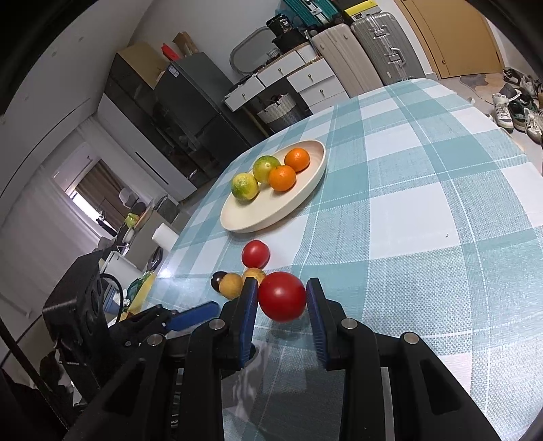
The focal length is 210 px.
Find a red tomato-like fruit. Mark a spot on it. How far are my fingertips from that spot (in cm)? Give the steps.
Where the fingertips would meet: pixel (283, 292), depth: about 12.9 cm
Red tomato-like fruit: pixel (281, 293), depth: about 10.8 cm
Forward = object depth - fingertip depth = 10.8 - 12.9 = -2.1 cm
Right of the fingertips: about -0.1 cm
Down from the fingertips: about -0.6 cm
Distance = sqrt(forward^2 + right^2 + down^2) = sqrt((-2.1)^2 + (-0.1)^2 + (-0.6)^2) = 2.2 cm
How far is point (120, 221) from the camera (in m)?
3.629
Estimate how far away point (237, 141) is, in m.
1.876
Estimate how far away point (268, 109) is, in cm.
149.8
